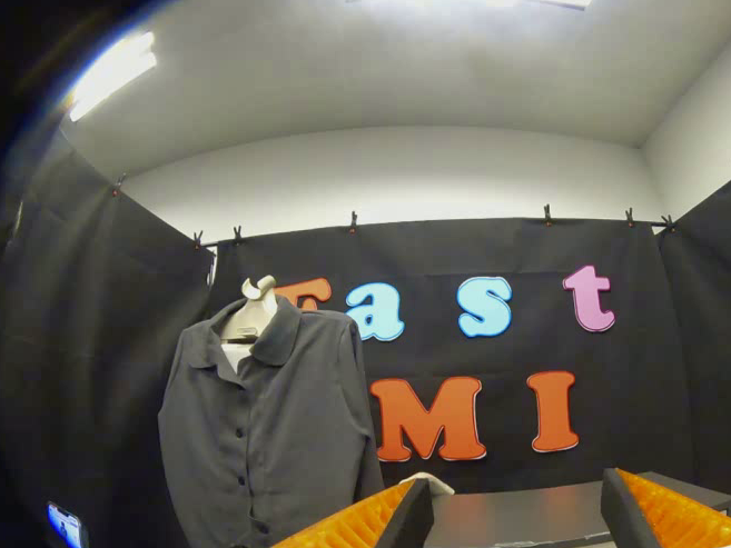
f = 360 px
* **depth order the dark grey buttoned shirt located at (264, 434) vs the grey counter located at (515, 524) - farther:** dark grey buttoned shirt
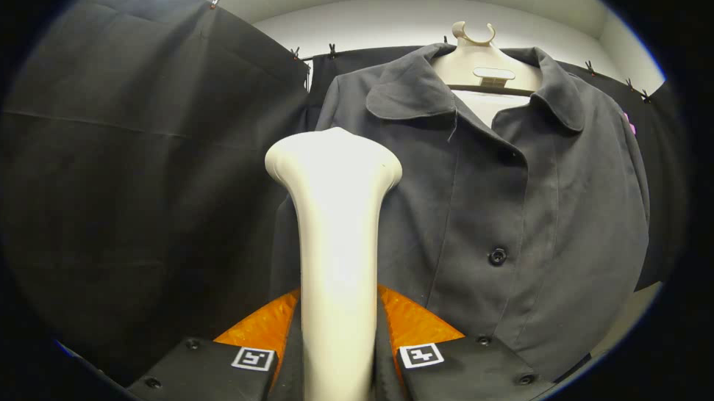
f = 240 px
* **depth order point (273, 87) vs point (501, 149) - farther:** point (273, 87)
